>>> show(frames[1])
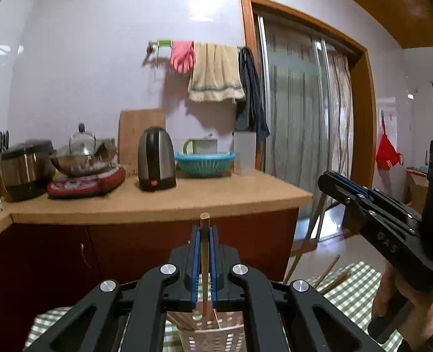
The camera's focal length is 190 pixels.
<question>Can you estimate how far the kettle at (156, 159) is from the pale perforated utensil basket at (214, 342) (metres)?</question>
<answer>Roughly 0.573 meters.</answer>
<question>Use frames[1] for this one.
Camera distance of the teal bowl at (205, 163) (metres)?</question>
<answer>Roughly 0.831 meters.</answer>
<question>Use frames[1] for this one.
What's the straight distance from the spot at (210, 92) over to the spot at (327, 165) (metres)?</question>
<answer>Roughly 1.205 meters.</answer>
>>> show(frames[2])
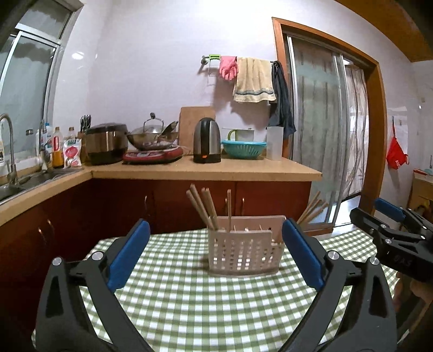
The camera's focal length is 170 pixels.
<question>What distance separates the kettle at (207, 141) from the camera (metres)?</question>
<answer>Roughly 0.801 meters.</answer>
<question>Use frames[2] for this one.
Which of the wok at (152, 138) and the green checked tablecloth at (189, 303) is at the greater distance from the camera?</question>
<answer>The wok.</answer>
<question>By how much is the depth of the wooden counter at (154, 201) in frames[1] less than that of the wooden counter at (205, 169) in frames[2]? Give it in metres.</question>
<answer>0.130 meters.</answer>
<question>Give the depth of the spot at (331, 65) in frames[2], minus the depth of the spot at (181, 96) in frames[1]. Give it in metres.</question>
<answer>0.229 meters.</answer>
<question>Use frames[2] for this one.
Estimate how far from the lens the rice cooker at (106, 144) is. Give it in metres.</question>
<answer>Roughly 0.787 meters.</answer>
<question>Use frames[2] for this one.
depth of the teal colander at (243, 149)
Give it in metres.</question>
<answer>Roughly 0.946 meters.</answer>
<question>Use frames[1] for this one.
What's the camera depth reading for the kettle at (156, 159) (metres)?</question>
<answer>Roughly 0.646 meters.</answer>
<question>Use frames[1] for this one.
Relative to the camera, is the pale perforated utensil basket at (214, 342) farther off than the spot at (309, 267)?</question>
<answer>Nope.</answer>
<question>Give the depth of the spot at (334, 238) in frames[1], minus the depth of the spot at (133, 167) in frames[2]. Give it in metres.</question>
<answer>1.002 meters.</answer>
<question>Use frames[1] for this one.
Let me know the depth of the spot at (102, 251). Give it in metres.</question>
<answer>Roughly 0.510 meters.</answer>
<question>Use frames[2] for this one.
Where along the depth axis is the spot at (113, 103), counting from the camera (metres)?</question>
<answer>Roughly 1.134 meters.</answer>
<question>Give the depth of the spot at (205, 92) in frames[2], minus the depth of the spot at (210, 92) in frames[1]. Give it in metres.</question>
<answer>0.170 meters.</answer>
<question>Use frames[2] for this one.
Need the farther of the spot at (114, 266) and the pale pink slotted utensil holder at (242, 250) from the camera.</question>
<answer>The pale pink slotted utensil holder at (242, 250).</answer>
